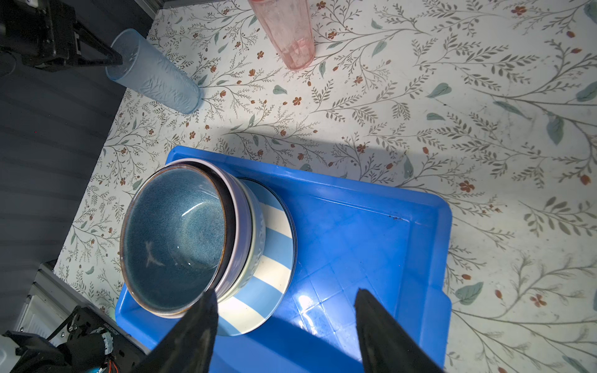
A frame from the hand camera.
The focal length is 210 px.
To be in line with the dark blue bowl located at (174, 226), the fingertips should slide 15 cm left.
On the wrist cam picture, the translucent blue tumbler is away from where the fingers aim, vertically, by 8 cm up.
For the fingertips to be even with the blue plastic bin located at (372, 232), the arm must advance 16 cm.
